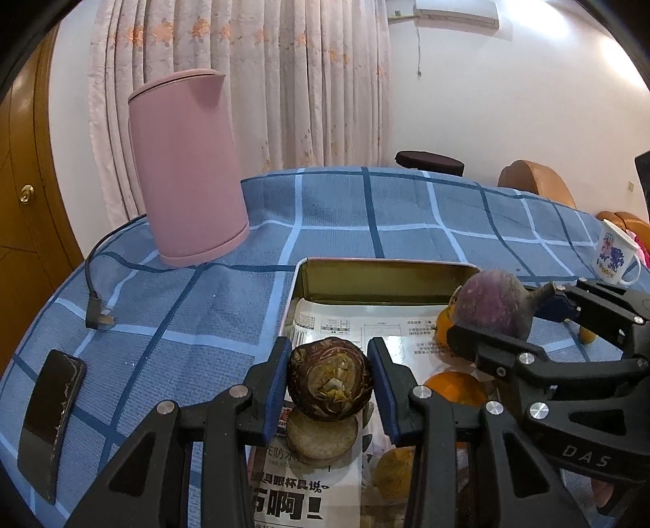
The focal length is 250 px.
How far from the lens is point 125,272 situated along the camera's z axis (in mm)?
245

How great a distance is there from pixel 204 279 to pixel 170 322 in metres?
0.065

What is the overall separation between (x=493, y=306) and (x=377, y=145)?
236.0cm

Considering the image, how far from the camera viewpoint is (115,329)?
0.181 meters

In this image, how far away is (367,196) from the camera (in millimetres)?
354

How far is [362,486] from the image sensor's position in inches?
3.92

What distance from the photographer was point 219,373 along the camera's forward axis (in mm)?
156

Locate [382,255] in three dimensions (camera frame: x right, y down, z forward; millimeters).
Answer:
(62, -28, 279)

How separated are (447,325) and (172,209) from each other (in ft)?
0.951

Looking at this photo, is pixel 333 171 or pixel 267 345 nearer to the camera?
pixel 267 345

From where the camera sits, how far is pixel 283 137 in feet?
3.841

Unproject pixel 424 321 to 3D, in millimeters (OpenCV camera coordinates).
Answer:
(80, 35, 194)

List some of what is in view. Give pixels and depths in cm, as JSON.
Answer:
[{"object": "blue checked tablecloth", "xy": [406, 219], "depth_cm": 33.5}]

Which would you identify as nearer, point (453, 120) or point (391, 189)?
point (391, 189)

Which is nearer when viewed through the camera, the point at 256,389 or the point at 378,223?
the point at 256,389

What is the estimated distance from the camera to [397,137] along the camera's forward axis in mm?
2196

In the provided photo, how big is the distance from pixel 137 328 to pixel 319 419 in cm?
19.9

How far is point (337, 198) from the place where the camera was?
353 millimetres
